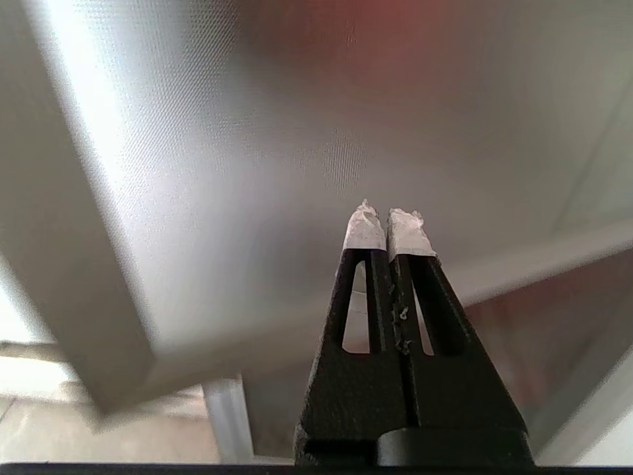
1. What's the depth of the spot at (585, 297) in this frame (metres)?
0.500 m
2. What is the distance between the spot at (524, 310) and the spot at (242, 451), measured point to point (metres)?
0.643 m
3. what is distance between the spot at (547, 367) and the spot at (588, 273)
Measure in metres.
0.199 m
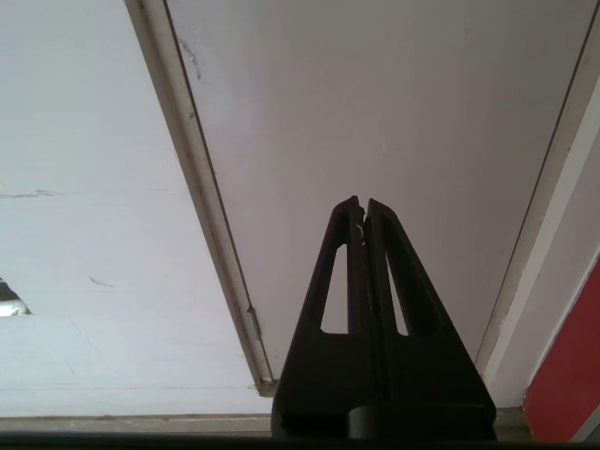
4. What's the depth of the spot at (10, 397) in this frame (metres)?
1.103 m
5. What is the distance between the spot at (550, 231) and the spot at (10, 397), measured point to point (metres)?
1.330 m
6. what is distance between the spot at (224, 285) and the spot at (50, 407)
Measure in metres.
0.749 m
